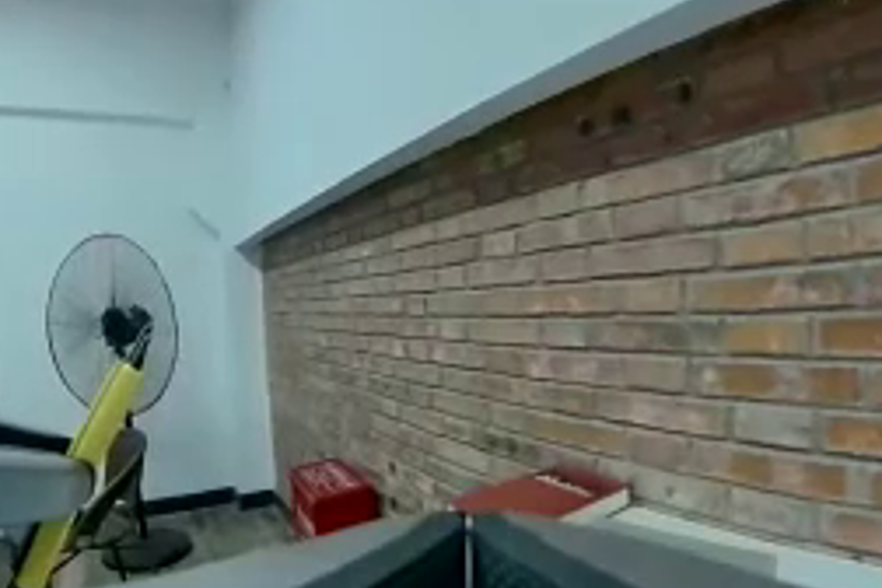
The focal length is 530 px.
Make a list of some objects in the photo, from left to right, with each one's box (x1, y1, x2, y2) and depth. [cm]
standing fan: [46, 234, 178, 416], 198.4 cm
black chair: [74, 427, 192, 581], 179.9 cm
red box: [290, 458, 382, 536], 141.1 cm
red box: [455, 466, 630, 522], 76.1 cm

